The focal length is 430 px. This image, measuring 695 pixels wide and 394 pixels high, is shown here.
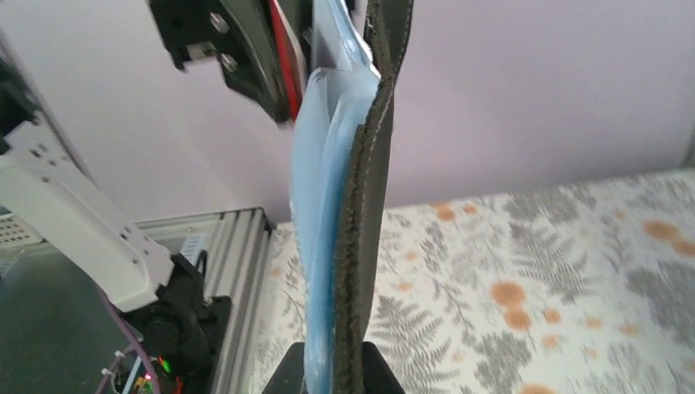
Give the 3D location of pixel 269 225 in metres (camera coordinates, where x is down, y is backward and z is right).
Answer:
(0.053, -0.798, -0.146)

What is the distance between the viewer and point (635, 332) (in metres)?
0.486

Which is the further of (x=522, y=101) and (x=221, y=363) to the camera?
(x=522, y=101)

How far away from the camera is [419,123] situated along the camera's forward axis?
684mm

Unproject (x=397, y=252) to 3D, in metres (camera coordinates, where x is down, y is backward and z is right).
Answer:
(0.083, -0.644, 0.073)

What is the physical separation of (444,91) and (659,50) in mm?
293

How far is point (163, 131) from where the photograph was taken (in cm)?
69.6

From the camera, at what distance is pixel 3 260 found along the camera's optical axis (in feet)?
2.541

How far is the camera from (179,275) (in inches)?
18.41

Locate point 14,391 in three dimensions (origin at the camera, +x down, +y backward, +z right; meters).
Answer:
(0.256, -0.537, -0.439)

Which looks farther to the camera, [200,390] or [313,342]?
[200,390]

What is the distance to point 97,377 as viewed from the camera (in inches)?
21.09

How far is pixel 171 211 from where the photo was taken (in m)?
0.792

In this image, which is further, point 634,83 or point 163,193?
point 163,193

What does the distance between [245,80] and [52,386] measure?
1.845 feet

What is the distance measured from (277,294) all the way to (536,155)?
18.42 inches

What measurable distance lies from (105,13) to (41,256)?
0.466 metres

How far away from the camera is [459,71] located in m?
0.634

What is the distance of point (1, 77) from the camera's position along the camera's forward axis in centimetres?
33.9

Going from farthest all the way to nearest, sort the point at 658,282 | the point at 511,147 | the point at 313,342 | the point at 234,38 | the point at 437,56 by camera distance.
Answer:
the point at 511,147 → the point at 437,56 → the point at 658,282 → the point at 234,38 → the point at 313,342

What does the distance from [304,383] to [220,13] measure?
0.546ft

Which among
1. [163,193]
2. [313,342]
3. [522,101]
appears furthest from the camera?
[163,193]

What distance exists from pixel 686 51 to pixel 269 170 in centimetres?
63.4
